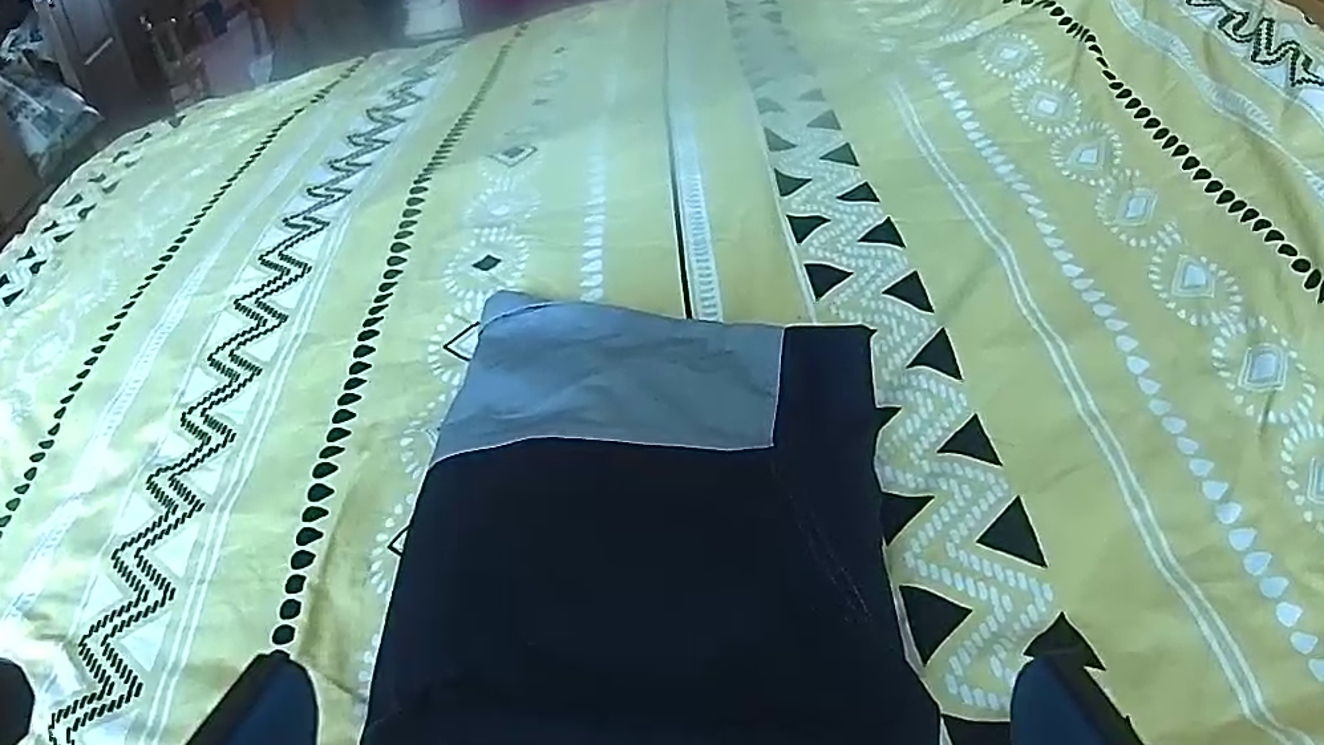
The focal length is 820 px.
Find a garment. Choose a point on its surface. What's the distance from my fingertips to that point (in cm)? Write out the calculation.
Where the fingertips would meet: at (665, 677), depth ≈ 12.9 cm
Garment: at (643, 590), depth ≈ 35.9 cm
Forward = object depth - fingertip depth = 35.9 - 12.9 = 23.0 cm
Right of the fingertips ≈ -0.8 cm
Down from the fingertips ≈ 2.5 cm
Straight-line distance = sqrt(forward^2 + right^2 + down^2) = sqrt(23.0^2 + (-0.8)^2 + 2.5^2) = 23.1 cm
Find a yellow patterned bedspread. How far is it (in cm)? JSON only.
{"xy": [1263, 392], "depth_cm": 40.9}
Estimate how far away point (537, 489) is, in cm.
40.4
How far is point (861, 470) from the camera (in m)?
0.404
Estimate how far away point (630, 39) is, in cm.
100.6
